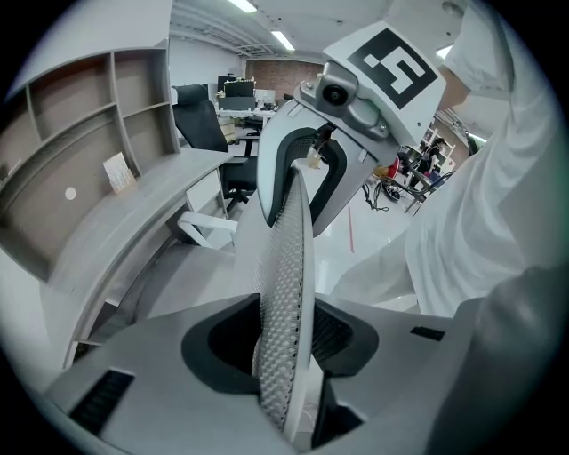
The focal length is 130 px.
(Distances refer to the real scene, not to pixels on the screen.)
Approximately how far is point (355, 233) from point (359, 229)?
0.338ft

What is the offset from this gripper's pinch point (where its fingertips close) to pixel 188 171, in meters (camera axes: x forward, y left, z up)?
(0.344, 0.383, 0.280)

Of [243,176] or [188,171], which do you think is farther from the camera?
[243,176]

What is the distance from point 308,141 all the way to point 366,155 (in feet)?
0.171

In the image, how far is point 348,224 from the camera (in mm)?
1389

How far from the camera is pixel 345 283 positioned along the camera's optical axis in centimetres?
52.4

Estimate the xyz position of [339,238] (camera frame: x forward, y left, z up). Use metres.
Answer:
(1.243, -0.559, -0.104)

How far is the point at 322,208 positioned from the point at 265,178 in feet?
0.175

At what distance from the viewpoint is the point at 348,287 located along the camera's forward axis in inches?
19.83

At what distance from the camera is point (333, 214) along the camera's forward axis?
0.361 ft

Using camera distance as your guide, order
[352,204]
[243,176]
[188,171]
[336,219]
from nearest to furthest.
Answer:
[188,171] < [243,176] < [336,219] < [352,204]

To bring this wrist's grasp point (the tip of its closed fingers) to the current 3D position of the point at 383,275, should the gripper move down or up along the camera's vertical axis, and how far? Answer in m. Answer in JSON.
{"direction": "down", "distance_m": 0.104}

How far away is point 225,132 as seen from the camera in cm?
239.3

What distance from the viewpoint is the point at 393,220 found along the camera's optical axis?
62.65 inches

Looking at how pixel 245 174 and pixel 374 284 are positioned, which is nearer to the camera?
pixel 374 284

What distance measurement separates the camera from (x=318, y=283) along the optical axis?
3.085 feet

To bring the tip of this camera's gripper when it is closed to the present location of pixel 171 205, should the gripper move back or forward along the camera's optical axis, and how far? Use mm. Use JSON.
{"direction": "forward", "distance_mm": 278}

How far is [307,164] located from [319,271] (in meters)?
1.963

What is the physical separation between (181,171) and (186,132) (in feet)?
1.627

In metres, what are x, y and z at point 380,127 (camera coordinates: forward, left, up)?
(0.076, -0.077, 0.079)

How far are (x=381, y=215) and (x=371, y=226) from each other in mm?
405

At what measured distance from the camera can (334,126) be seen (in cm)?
9.2

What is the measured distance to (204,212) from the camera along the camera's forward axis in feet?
2.102

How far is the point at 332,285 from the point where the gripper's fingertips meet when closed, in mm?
986

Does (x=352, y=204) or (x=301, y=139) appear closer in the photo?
(x=301, y=139)

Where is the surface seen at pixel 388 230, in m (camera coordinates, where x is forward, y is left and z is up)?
(1.437, -1.362, -0.034)

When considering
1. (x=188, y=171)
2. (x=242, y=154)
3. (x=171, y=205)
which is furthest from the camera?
(x=242, y=154)
